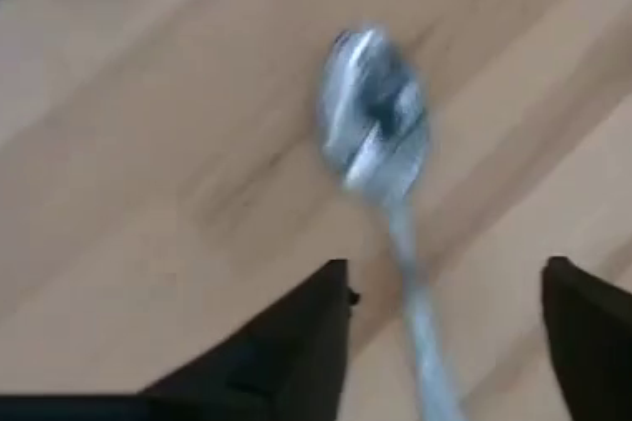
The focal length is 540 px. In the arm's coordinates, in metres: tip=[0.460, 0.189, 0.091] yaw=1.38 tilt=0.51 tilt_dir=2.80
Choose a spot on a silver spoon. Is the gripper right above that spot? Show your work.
Silver spoon: pixel (376, 122)
Spot straight below the gripper: (401, 273)
Gap right in the picture: about -0.010 m
Gap up in the picture: about 0.053 m
Picture right, in the arm's axes = (cos(yaw), sin(yaw)) = (cos(1.38), sin(1.38)) = (0.190, 0.982)
Picture up, in the arm's axes = (-sin(yaw), cos(yaw)) = (-0.982, 0.190)
Move = gap right * picture right + gap up * picture up = -0.010 * (0.190, 0.982) + 0.053 * (-0.982, 0.190) = (-0.054, 0.000) m
Target = tip + move = (0.460, 0.189) + (-0.054, 0.000) = (0.406, 0.189) m
Length of the move = sqrt((-0.054)^2 + 0.000^2) = 0.054 m
Lined up (within 0.02 m)? 0.054 >= 0.02, so no
